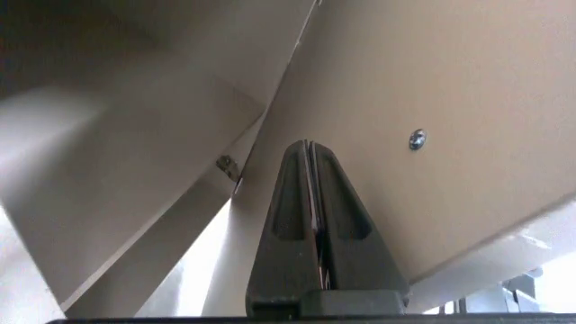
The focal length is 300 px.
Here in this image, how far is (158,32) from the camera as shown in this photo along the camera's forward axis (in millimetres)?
490

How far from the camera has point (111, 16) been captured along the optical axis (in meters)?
0.478

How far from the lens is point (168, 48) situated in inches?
19.83

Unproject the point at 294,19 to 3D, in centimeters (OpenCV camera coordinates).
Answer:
(1.3, -21.6, 43.2)

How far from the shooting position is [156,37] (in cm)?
49.5

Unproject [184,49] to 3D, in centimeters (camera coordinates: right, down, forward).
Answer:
(-17.2, -20.0, 50.1)

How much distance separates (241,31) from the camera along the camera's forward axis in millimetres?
459

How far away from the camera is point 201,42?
1.598 ft

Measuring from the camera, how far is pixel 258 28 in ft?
1.480

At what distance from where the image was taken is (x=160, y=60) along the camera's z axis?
478mm

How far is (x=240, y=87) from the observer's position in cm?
53.1
